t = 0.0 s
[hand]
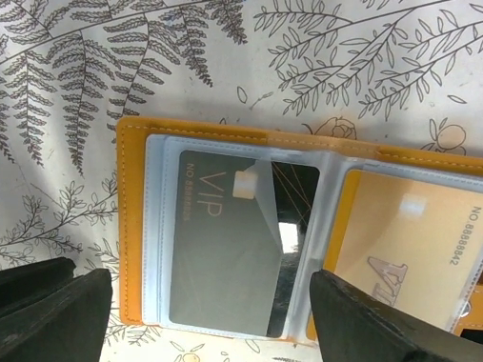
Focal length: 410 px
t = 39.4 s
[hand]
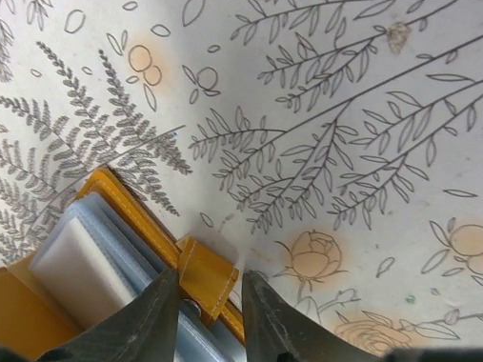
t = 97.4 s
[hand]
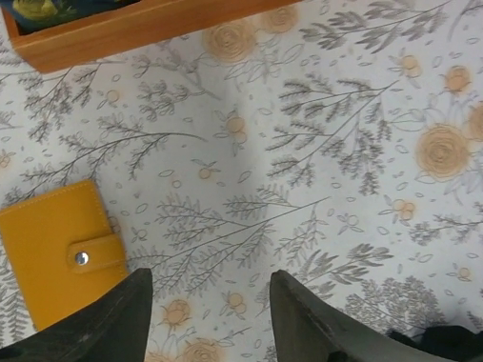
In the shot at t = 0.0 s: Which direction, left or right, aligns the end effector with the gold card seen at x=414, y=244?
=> right
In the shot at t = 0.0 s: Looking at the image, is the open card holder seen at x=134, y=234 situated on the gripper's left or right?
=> left
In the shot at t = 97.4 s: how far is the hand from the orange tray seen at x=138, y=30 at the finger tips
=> 0.208 m
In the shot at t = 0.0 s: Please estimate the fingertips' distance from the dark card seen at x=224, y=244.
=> 0.028 m
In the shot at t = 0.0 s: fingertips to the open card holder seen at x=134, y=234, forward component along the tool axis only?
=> 0.032 m
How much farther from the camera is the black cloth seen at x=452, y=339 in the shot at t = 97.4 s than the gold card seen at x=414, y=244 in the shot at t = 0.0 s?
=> 0.132 m
